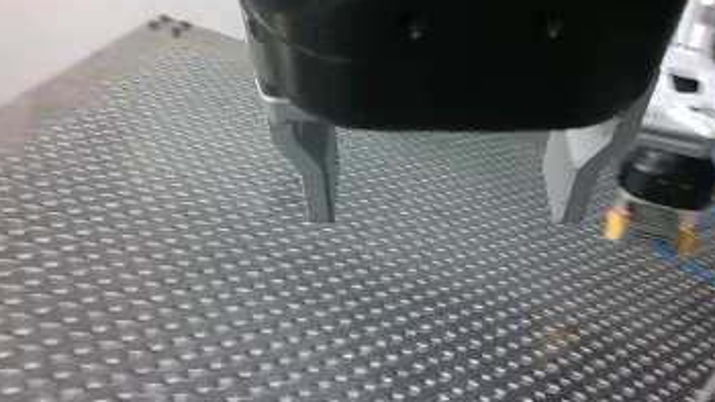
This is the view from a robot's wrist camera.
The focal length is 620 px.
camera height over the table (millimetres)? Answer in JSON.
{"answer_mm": 341}
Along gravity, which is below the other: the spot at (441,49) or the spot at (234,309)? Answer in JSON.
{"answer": "spot at (234,309)"}
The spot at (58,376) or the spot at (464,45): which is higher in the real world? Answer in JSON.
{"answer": "spot at (464,45)"}
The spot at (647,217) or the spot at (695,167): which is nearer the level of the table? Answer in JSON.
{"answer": "spot at (647,217)"}
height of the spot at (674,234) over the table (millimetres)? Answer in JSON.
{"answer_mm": 89}
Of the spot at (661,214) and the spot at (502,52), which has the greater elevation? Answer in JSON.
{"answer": "spot at (502,52)"}
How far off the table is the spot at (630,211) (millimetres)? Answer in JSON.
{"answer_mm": 92}
